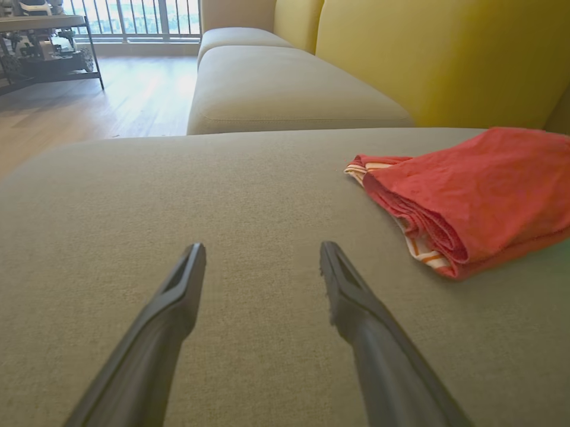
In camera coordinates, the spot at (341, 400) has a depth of 0.18 m.
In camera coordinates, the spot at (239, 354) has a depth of 0.19 m.
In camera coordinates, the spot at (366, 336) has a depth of 0.07 m.
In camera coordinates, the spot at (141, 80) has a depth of 2.11 m.
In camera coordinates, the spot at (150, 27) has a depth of 2.92 m.
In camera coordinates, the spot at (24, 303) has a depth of 0.19 m.
